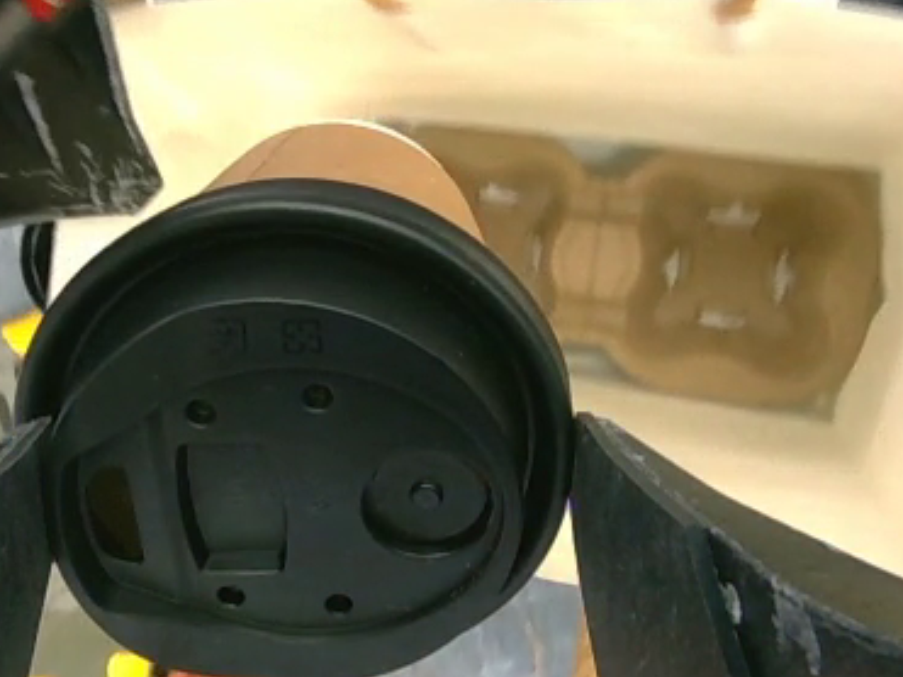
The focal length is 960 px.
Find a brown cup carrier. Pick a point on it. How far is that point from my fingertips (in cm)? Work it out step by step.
Where the fingertips would meet: pixel (316, 437), depth ≈ 14.9 cm
Brown cup carrier: pixel (721, 276), depth ≈ 41.1 cm
Forward = object depth − fingertip depth = 41.1 − 14.9 = 26.2 cm
Right of the fingertips ≈ 17.2 cm
Down from the fingertips ≈ -3.7 cm
Distance = √(forward² + right² + down²) = √(26.2² + 17.2² + (-3.7)²) = 31.6 cm
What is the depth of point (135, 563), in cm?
14.4
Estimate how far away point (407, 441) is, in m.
0.130
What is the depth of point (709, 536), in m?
0.094
